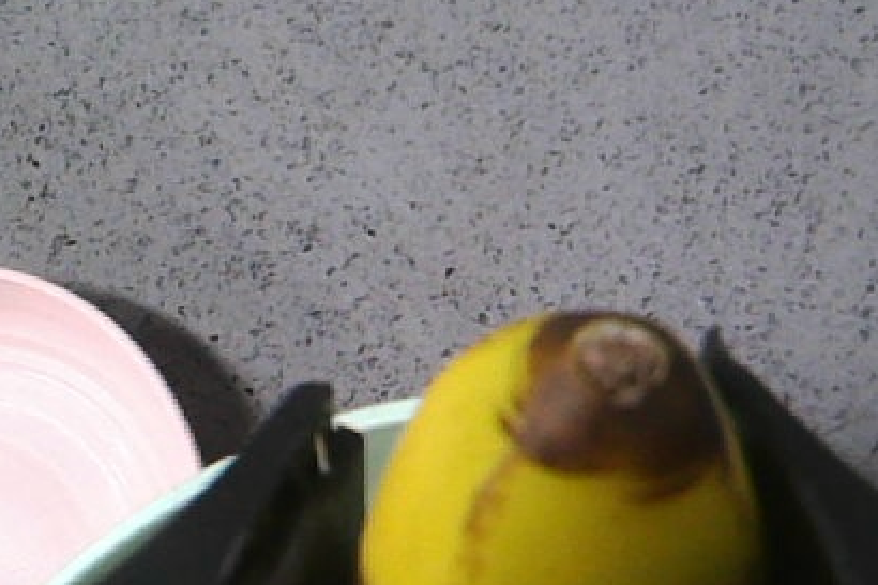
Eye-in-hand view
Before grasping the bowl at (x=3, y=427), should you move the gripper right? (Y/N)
N

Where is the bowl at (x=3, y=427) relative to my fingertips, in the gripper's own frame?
left by 5.3 inches; down by 3.5 inches; forward by 5.4 inches

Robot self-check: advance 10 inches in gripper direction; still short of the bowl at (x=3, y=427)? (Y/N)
N

